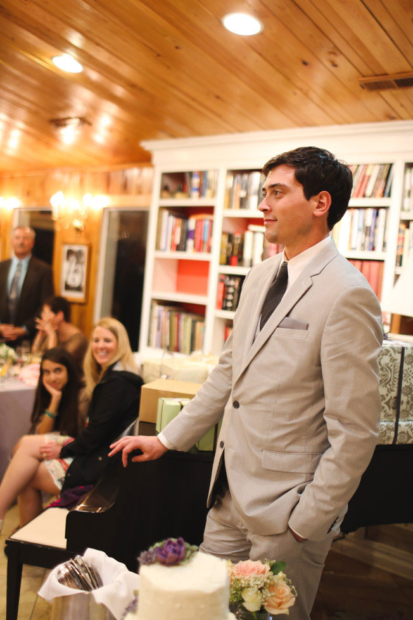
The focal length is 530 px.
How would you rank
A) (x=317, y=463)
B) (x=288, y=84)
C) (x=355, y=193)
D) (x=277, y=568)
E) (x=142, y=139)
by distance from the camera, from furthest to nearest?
1. (x=142, y=139)
2. (x=355, y=193)
3. (x=288, y=84)
4. (x=317, y=463)
5. (x=277, y=568)

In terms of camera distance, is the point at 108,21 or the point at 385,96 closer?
the point at 108,21

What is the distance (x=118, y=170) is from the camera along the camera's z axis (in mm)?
5612

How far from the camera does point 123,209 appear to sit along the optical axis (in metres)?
5.67

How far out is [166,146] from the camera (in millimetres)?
4332

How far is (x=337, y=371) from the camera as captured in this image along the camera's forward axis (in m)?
1.24

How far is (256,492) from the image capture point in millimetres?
1329

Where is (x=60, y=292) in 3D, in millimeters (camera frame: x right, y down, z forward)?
(-1661, -198, 5998)

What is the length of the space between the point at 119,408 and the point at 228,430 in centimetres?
123

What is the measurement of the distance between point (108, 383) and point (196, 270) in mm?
2177

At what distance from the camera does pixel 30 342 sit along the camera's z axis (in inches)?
200

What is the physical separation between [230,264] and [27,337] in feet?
7.35

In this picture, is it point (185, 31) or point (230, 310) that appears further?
point (230, 310)

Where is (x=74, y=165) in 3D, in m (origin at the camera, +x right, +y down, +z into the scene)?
(-1.46, -1.60, 5.86)

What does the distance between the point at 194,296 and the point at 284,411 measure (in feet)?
9.94

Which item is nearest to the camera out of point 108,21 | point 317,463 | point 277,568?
point 277,568

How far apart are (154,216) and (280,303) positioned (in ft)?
10.5

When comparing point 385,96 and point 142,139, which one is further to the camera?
point 142,139

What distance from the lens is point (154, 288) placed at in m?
4.51

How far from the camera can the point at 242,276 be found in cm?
415

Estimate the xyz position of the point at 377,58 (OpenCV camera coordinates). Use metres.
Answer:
(0.80, -1.17, 2.46)

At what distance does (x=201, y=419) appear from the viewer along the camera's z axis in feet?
5.34

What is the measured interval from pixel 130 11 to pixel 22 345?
2.55 meters
